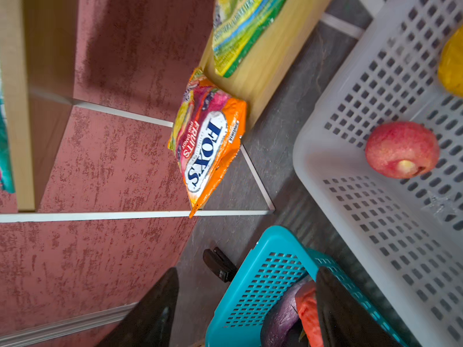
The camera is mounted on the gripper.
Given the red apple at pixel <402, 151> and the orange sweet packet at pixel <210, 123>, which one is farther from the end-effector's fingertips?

the red apple

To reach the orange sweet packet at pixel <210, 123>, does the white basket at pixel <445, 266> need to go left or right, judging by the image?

left

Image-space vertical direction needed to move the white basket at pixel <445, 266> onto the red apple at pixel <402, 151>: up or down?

up

